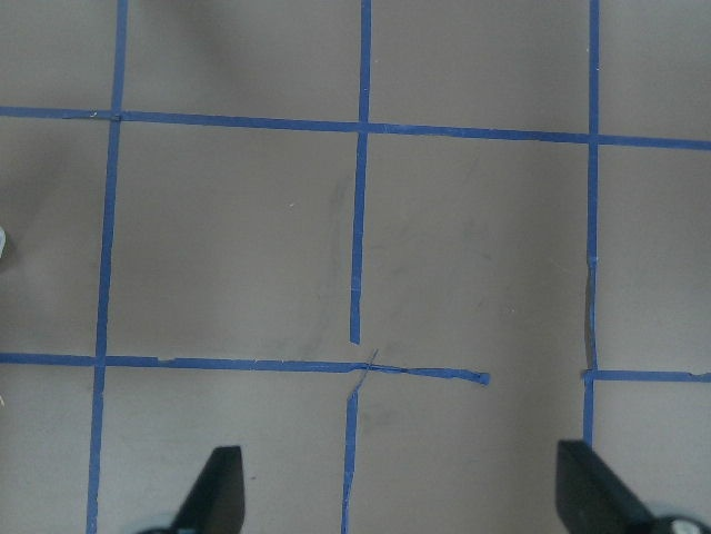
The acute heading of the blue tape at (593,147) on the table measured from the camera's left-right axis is 89°.
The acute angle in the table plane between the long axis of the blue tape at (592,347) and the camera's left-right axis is 89°.
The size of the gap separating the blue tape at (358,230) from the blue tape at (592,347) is 227 millimetres.
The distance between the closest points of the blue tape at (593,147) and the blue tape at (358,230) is 224 millimetres.
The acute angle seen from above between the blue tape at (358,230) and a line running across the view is 88°.
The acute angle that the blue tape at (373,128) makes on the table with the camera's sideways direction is 2°.
